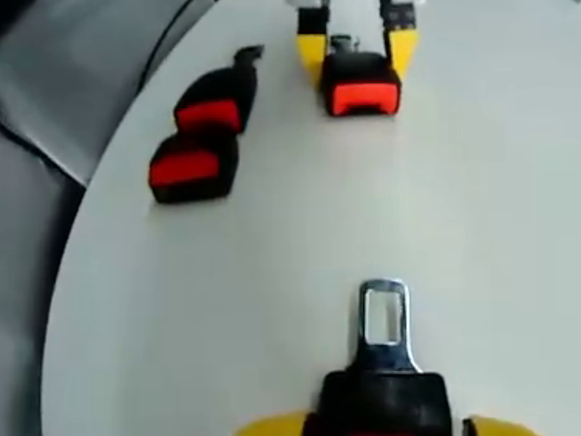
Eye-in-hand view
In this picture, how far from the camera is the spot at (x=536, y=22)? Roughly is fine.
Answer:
Approximately 41 centimetres.
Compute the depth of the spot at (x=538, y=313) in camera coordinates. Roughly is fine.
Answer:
Approximately 13 centimetres.
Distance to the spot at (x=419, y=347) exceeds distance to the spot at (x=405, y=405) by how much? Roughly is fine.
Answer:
Approximately 3 centimetres.
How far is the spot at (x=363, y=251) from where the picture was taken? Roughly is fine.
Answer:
Approximately 16 centimetres.
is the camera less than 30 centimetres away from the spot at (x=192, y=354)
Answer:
Yes.
